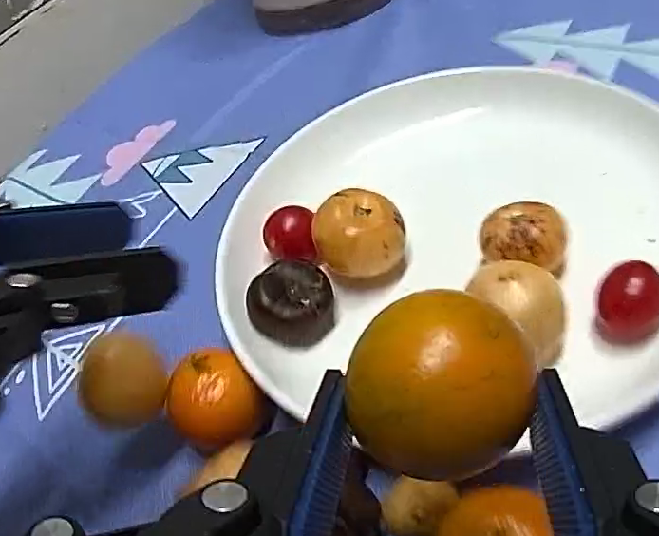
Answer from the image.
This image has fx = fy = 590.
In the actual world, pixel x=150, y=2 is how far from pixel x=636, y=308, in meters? 1.584 m
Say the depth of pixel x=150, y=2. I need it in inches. 57.3 in
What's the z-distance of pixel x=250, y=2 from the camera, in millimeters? 665 mm
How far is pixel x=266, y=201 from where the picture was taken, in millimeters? 326 mm
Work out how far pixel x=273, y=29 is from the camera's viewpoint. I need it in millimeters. 581 mm
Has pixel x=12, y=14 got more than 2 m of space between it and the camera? No
